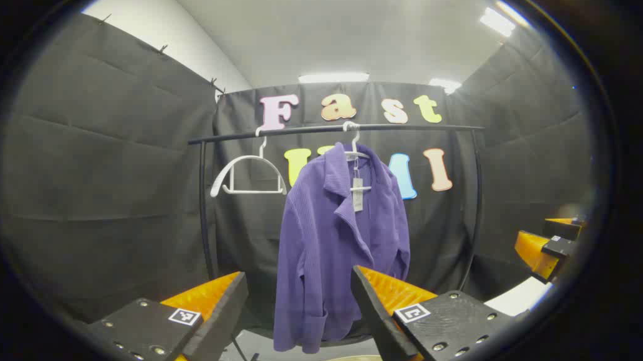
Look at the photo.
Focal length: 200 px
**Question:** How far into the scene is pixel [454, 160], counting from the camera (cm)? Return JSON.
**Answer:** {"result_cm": 97.9}

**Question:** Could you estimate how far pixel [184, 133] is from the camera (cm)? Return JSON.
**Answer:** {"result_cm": 100.2}

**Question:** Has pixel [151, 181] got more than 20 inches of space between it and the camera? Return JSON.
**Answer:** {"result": true}

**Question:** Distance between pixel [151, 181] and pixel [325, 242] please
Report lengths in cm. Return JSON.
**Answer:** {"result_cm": 94.4}

